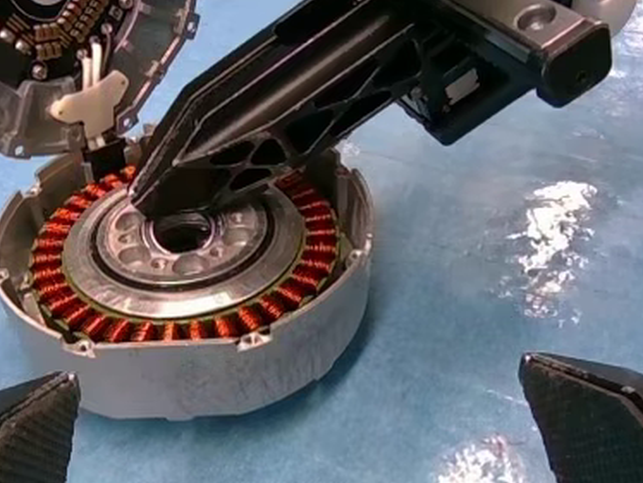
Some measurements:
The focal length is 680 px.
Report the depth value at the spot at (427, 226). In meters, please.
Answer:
I'd say 0.221 m.
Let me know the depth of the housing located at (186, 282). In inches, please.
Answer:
Depth: 5.9 in.
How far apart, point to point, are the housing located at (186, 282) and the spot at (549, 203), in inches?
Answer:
I get 5.3 in.
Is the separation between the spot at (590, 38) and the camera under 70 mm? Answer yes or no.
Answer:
no
